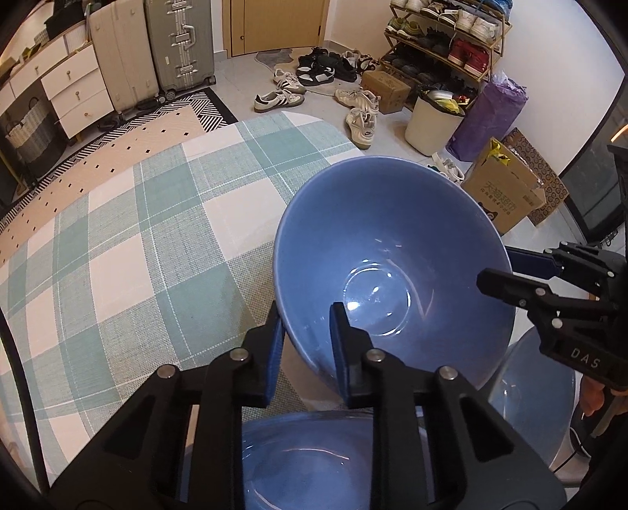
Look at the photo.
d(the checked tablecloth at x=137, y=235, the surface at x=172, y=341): 0.136 meters.
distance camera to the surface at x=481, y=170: 0.905 meters.
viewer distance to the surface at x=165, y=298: 0.212 meters.
